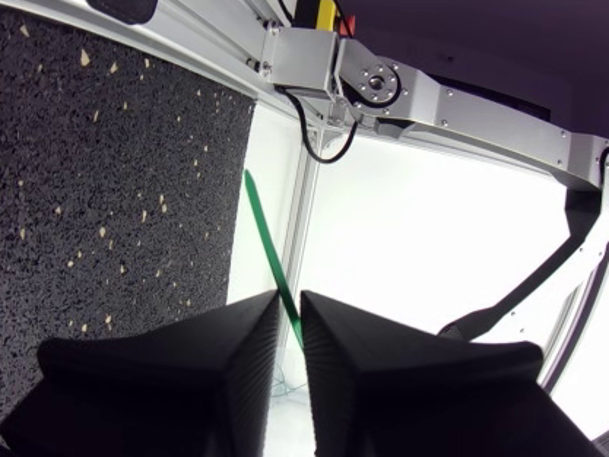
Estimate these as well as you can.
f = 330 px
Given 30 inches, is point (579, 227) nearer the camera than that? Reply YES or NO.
YES
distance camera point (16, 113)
3.4 inches
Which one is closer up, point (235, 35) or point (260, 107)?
Point (235, 35)
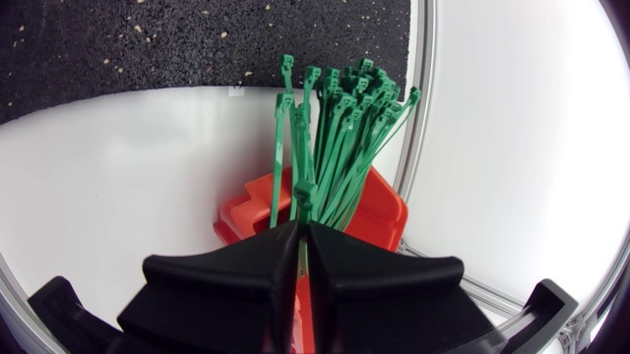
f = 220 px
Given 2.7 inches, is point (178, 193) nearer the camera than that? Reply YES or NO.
NO
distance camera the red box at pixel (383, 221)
8.4 inches
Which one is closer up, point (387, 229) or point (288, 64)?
Point (288, 64)
